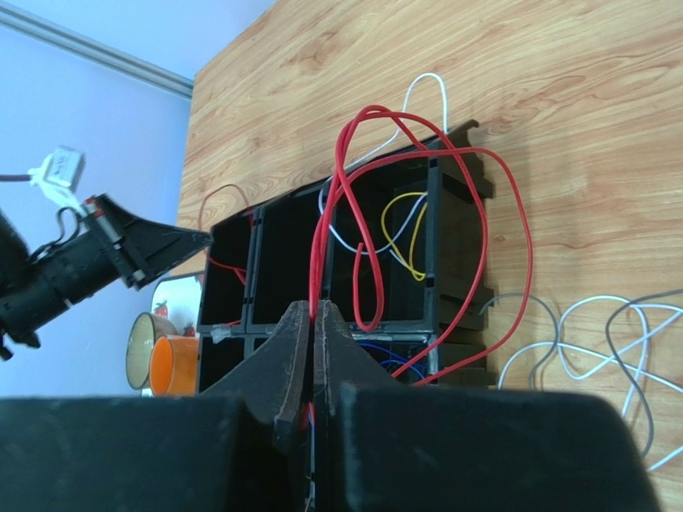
Input: Depth to the spot at (644, 332), please. Measure in mm.
Output: 298 millimeters
Input: Is the spot at (605, 262) further away from the camera than the spot at (266, 236)?
Output: no
Input: How much further from the camera does the spot at (136, 149) appear to be than the spot at (607, 320) (mm)?
Output: 615 millimeters
Input: which is nearer, the spot at (469, 153) or the spot at (617, 260)
Output: the spot at (617, 260)
Input: Tell me the distance between the spot at (607, 320) and the spot at (605, 262). Measure in mm.
Output: 42 millimeters
Input: Give the 3D distance separating the spot at (617, 260) and the spot at (644, 332). Measure in mm.
Output: 49 millimeters
Input: Let me check the distance from the spot at (136, 149) to the spot at (469, 153). Measure in mm.
Output: 765 millimeters
